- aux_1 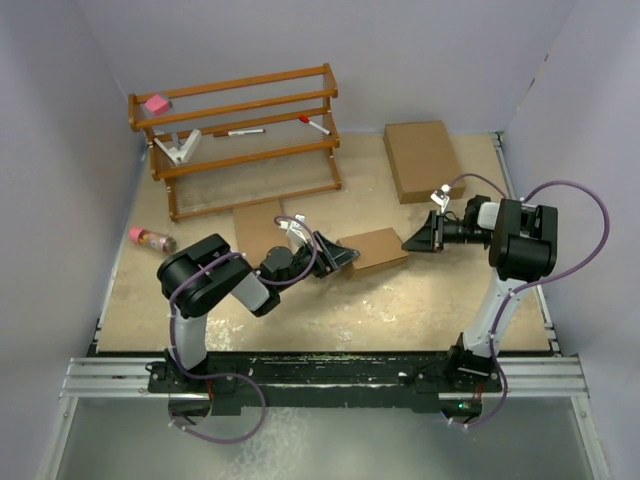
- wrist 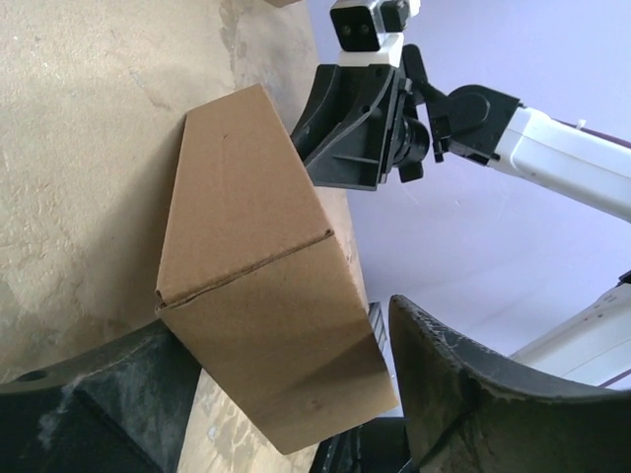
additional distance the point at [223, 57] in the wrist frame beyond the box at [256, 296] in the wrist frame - 7.7 inches
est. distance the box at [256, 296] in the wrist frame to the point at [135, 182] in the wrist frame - 4.9 inches
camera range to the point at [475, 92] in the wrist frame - 14.4 inches
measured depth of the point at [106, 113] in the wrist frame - 7.2 inches
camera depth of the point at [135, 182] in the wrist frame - 7.6 inches
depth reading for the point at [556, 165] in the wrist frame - 14.0 inches
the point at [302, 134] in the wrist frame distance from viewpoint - 11.3 inches
